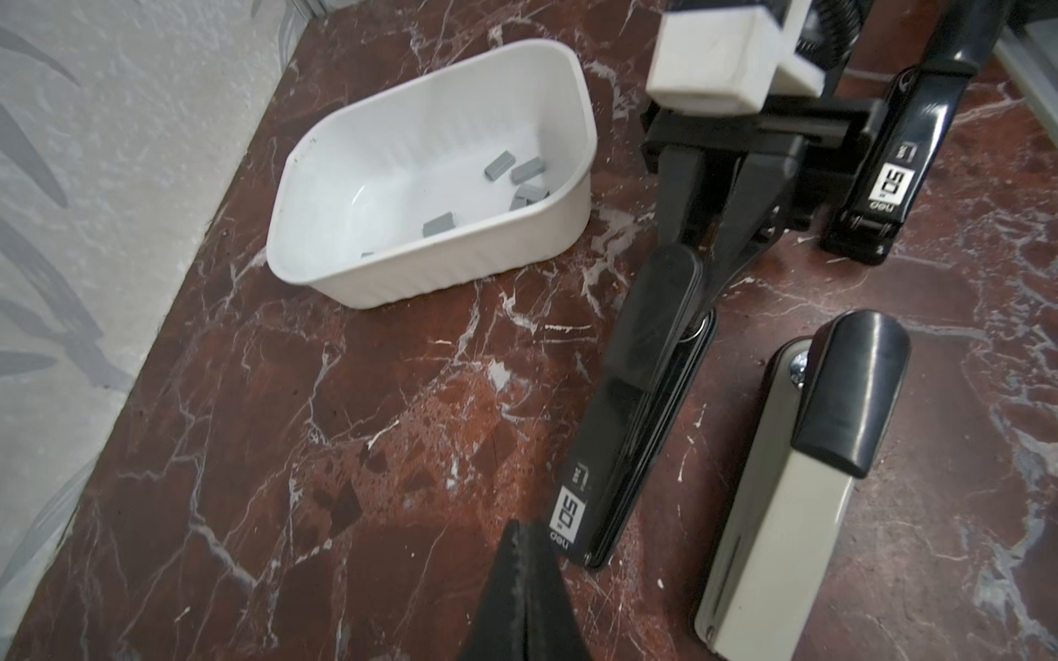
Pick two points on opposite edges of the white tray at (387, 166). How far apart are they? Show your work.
Actual size ≈ 16.9 cm
Edges: (402, 85), (457, 283)
Apparent size = sqrt((457 - 402)^2 + (283 - 85)^2) = 205 px
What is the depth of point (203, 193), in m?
0.456
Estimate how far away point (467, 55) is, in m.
0.422
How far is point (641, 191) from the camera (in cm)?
28.2
